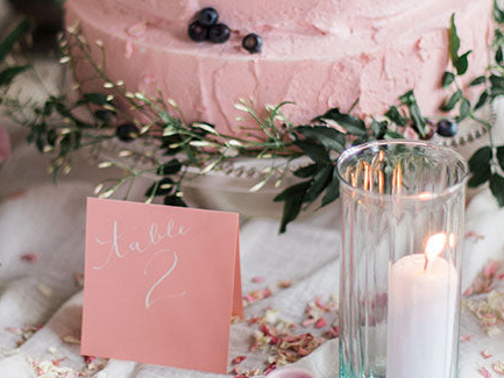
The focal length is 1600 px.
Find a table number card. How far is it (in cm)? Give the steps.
Position in the image: (161, 284)
Edges: (121, 200), (203, 370)
Size in the image = √((203 − 121)² + (370 − 200)²) = 189 px
Actual size ≈ 11.7 cm
Depth = focal length × actual size / size in the image = 1600 × 11.7 / 189 = 99.0 cm
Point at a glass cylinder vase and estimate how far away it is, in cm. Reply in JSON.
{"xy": [399, 283], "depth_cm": 89.6}
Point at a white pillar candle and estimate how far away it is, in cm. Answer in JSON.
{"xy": [420, 332], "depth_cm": 90.2}
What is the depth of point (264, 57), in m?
1.017
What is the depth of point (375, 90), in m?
1.034
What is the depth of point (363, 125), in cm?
101.9
